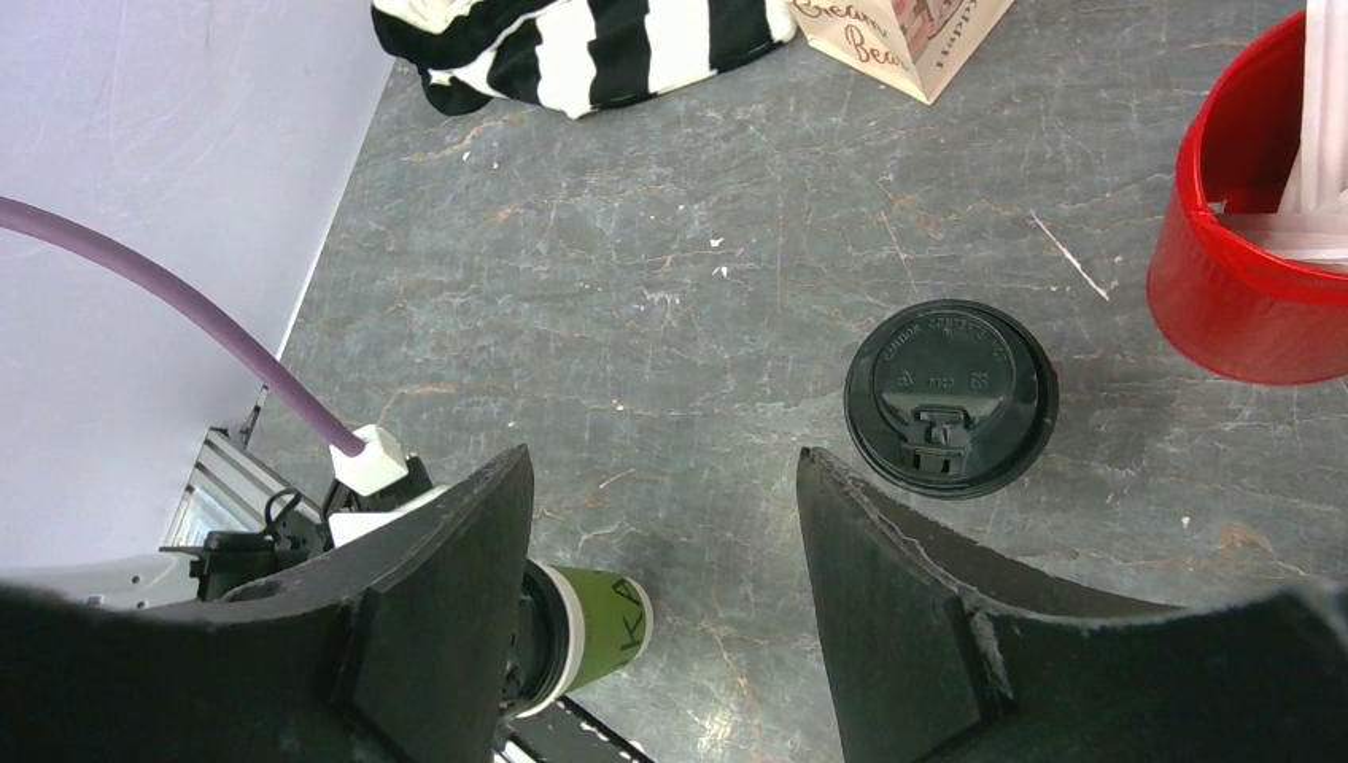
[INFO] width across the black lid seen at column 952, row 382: 8.7cm
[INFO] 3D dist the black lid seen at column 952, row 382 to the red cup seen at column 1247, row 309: 10.7cm
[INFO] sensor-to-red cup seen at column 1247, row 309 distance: 25.6cm
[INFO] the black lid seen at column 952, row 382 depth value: 29.8cm
